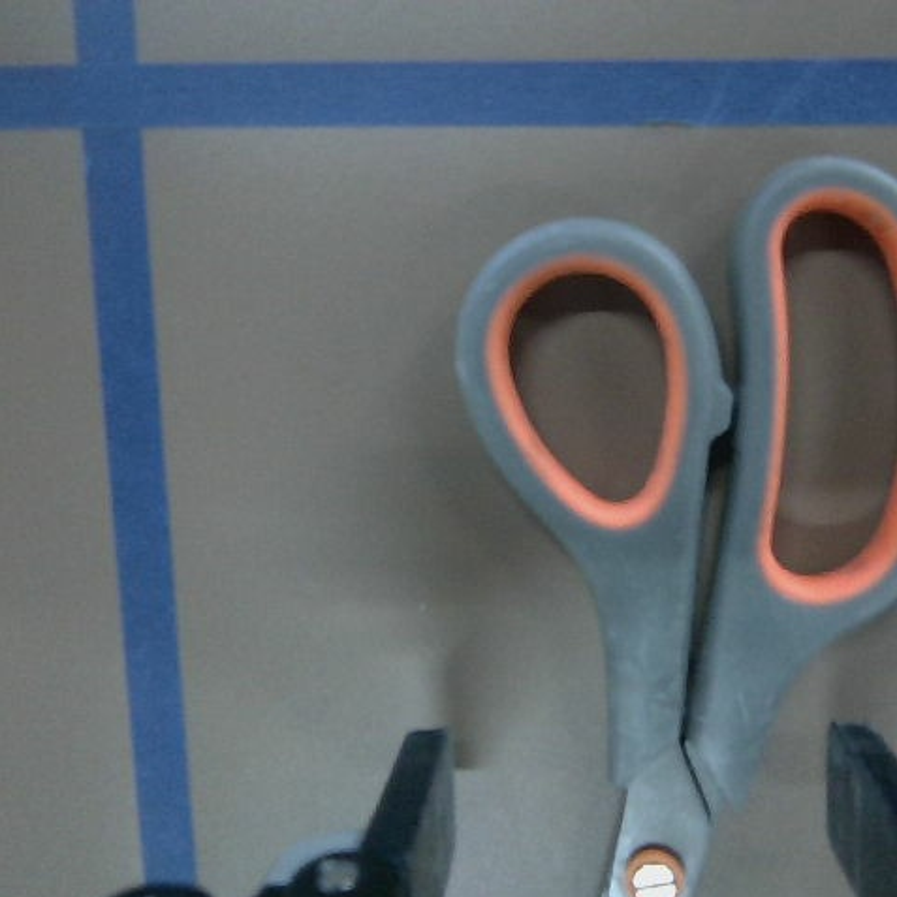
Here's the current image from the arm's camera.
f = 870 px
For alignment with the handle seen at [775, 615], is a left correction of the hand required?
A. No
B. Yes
A.
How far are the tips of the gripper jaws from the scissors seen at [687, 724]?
17 millimeters
